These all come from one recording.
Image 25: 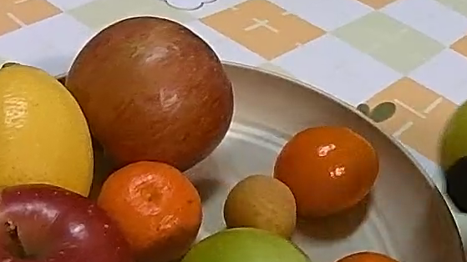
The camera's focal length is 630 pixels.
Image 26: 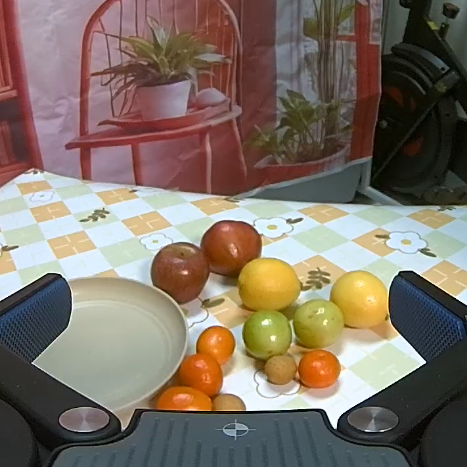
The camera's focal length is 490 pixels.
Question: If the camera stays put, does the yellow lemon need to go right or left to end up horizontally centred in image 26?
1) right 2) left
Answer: 2)

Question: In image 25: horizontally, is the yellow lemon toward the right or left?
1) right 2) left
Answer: 2)

